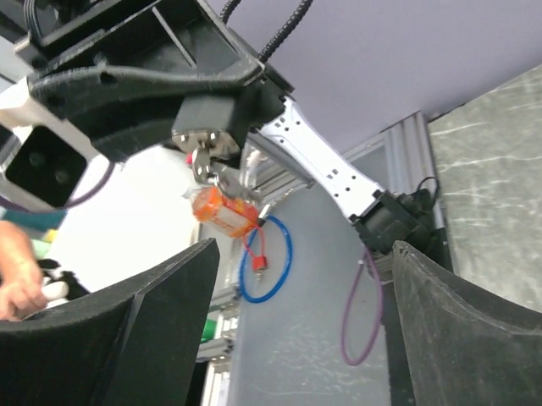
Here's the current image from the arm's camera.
Measured across, the orange bottle at pixel <227, 213> comes to 8 centimeters.
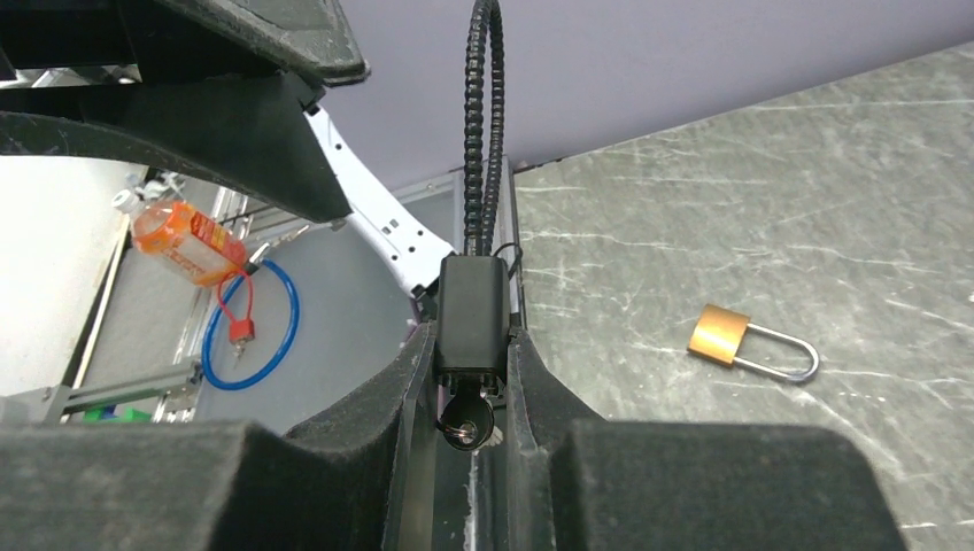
Measured across, the brass padlock at pixel <721, 327> comes to 5 centimeters.
